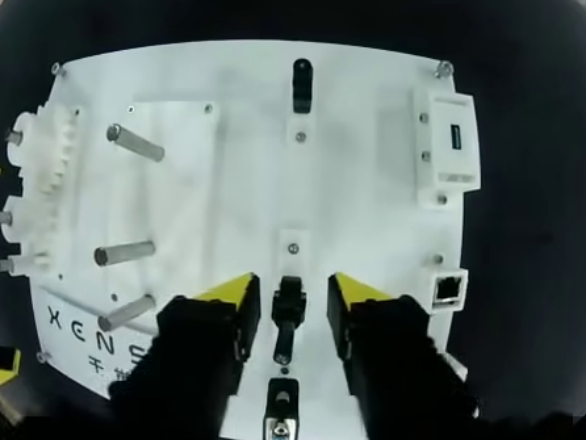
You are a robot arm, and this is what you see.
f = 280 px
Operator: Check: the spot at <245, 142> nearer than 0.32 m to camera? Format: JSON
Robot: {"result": true}
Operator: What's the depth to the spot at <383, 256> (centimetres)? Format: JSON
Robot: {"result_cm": 13.4}
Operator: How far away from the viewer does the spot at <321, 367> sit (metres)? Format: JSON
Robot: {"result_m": 0.136}
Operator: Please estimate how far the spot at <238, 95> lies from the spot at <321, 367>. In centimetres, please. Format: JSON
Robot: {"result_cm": 15.3}
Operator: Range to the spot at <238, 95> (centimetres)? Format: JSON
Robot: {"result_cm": 13.7}
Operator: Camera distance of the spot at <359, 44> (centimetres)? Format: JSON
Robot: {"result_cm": 13.9}
